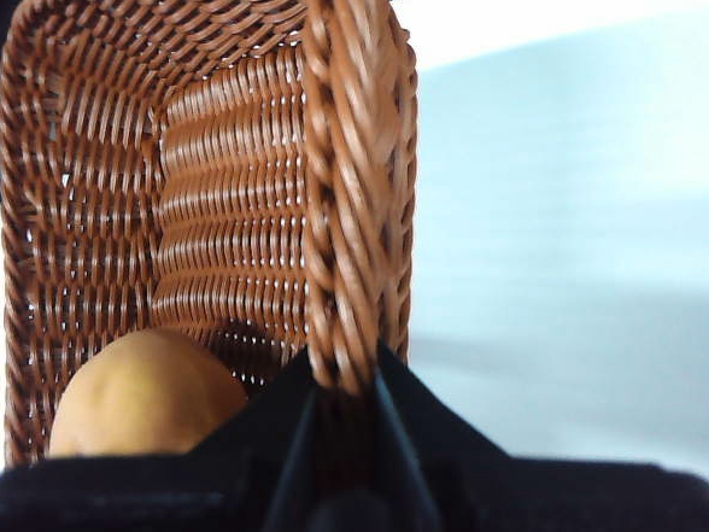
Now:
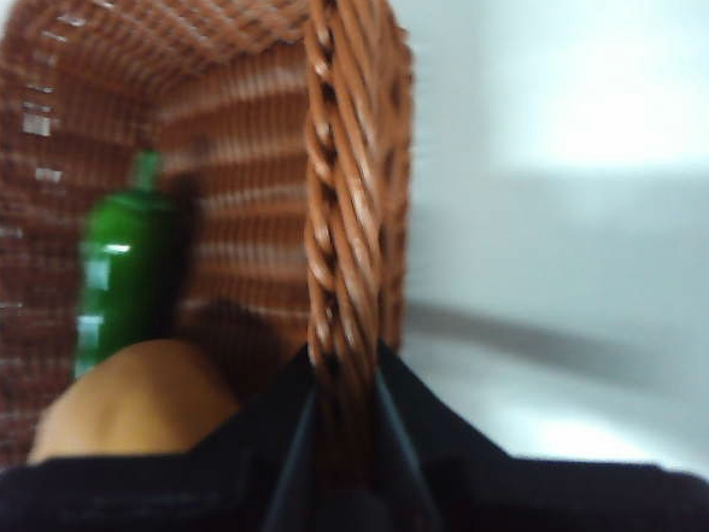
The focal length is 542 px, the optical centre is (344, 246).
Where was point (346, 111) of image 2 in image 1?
moved
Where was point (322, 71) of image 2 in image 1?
moved
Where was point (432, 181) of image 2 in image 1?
[438, 352]
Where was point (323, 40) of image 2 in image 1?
moved
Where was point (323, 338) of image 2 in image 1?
moved
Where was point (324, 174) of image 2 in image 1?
moved
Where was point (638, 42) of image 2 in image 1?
[559, 294]
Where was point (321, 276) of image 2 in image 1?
moved
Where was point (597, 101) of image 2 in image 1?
[536, 322]
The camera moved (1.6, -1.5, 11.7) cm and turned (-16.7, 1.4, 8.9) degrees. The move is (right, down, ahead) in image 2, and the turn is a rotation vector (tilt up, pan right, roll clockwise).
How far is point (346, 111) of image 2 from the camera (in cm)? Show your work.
In image 1: it moved, so can't triangulate
Depth ≈ 10.6 cm
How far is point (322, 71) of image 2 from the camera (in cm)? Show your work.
In image 1: it moved, so can't triangulate
Depth ≈ 10.8 cm
